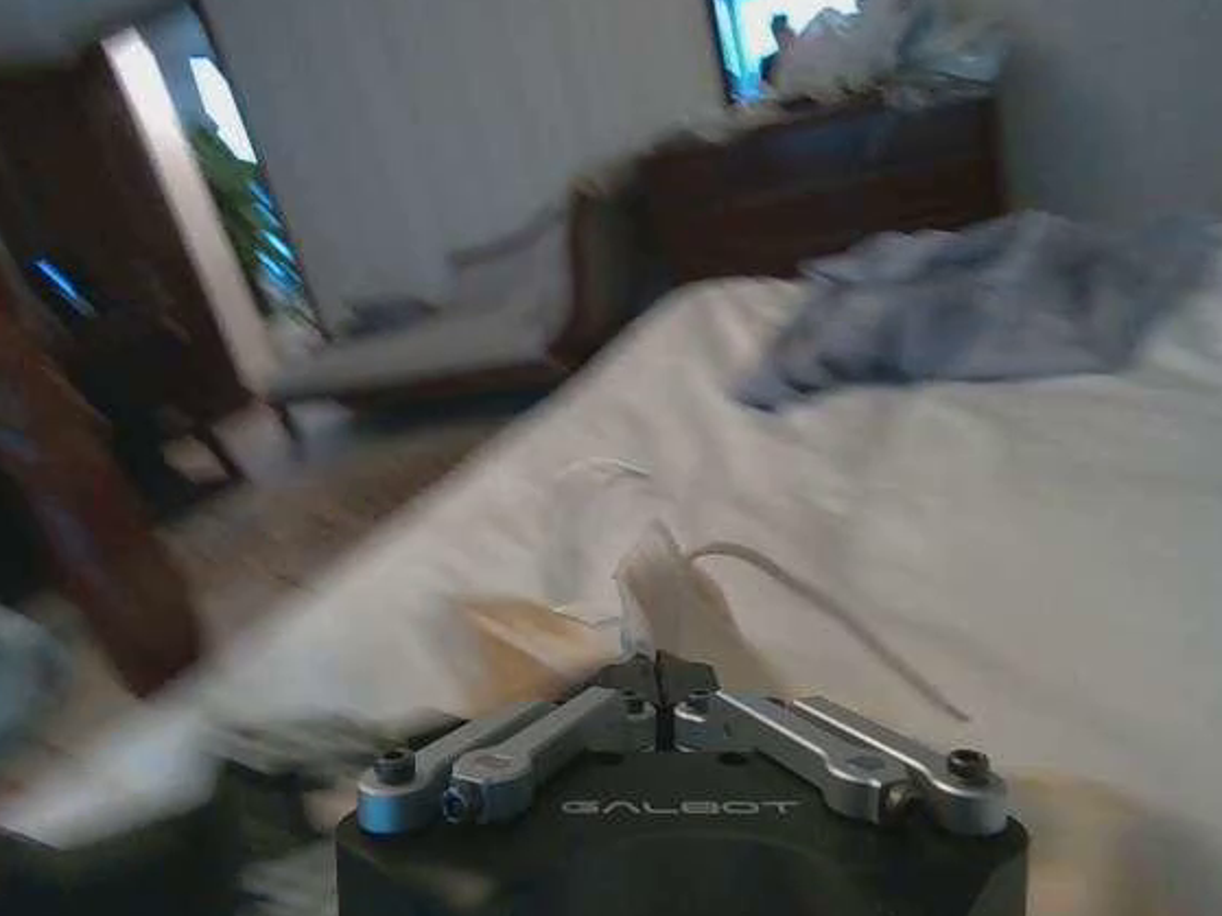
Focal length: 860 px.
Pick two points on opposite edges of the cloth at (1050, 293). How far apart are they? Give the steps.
True size ~ 49.6 cm
Edges: (793, 322), (1202, 277)
Apparent size = sqrt((1202 - 793)**2 + (322 - 277)**2) = 411 px
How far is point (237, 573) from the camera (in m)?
2.712
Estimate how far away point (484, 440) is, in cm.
337.0
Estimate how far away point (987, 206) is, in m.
2.630
